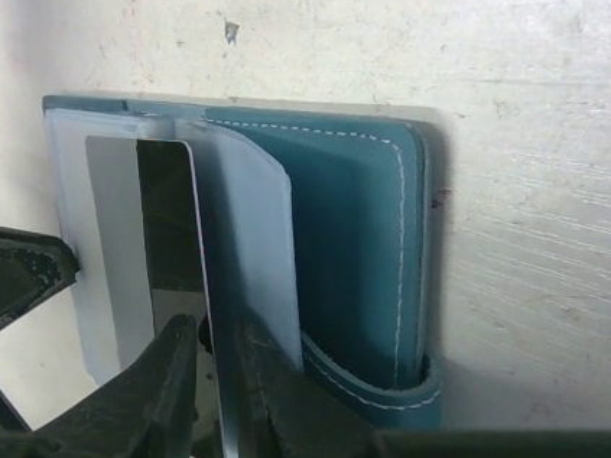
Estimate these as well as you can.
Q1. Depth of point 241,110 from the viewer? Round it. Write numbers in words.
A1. Five inches.

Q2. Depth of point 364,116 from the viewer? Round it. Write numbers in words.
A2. Four inches.

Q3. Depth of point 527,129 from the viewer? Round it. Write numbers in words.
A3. Four inches.

